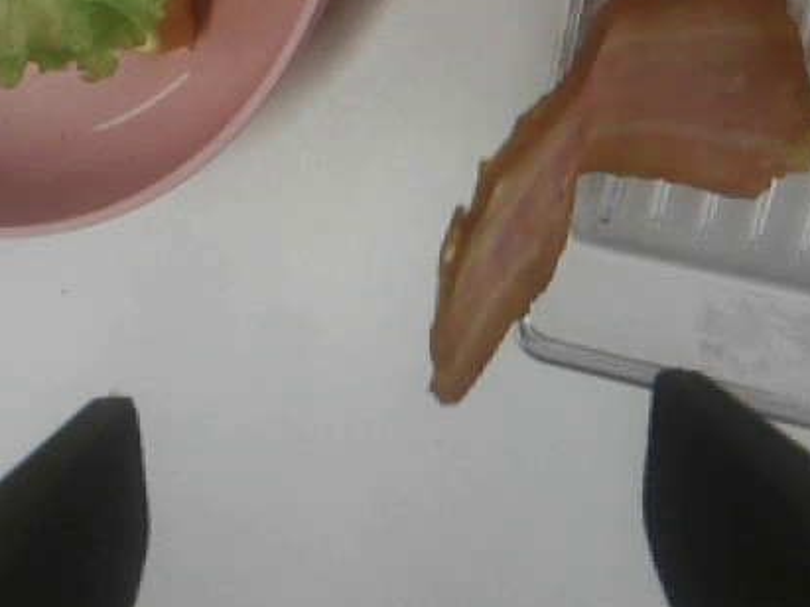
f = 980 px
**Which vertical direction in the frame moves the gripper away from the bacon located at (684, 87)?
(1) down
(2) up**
(1) down

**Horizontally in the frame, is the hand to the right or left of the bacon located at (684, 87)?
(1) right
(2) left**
(2) left

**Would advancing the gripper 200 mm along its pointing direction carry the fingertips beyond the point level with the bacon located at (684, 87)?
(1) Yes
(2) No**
(1) Yes

